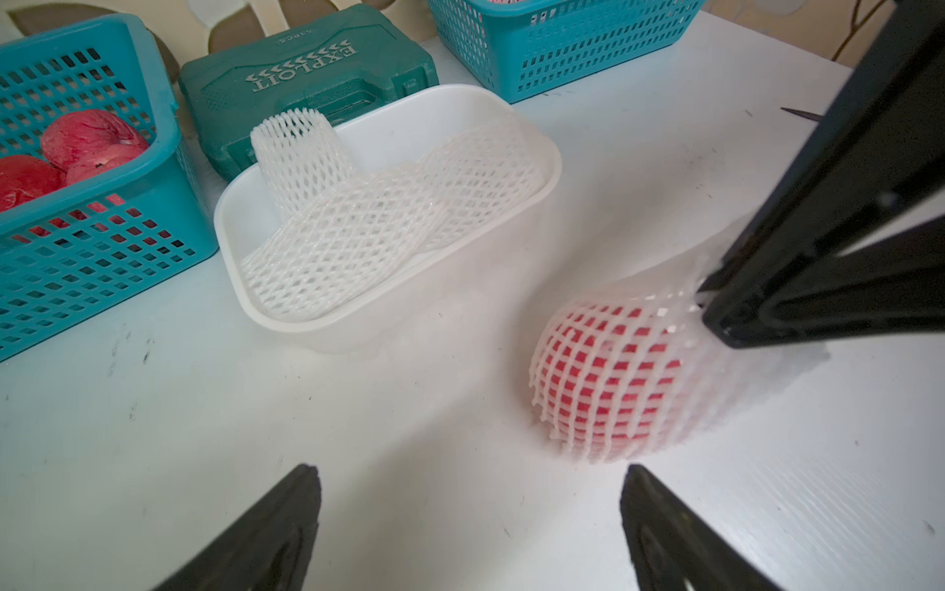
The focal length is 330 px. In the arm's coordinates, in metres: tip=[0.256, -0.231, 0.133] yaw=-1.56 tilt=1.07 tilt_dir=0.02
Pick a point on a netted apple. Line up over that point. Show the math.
Netted apple: at (608, 378)
Where the gripper would land: (475, 507)
Error right in the image ≈ 0.063 m
Error up in the image ≈ 0.044 m
Image right, in the arm's axes = (cos(yaw), sin(yaw)) = (cos(-1.56), sin(-1.56)) = (0.011, -1.000)
Image up, in the arm's axes = (-sin(yaw), cos(yaw)) = (1.000, 0.011)
Move = error right × image right + error up × image up = 0.063 × (0.011, -1.000) + 0.044 × (1.000, 0.011) = (0.045, -0.063) m
Goal = tip + move = (0.256, -0.231) + (0.045, -0.063) = (0.301, -0.294) m
Length of the move = √(0.045² + (-0.063)²) = 0.077 m
Lined up before the move (within 0.02 m)? 0.077 ≥ 0.02, so no
